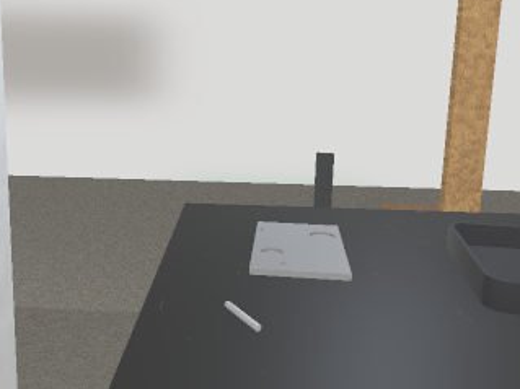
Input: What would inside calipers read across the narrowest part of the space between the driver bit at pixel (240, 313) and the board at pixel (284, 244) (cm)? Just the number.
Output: 9.5
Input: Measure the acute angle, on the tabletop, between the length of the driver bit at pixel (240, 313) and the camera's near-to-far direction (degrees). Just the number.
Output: 33
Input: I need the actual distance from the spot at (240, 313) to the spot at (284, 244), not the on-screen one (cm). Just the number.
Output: 22.0
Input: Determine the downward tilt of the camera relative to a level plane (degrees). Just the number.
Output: 14
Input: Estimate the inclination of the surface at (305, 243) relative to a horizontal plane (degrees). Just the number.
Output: 2
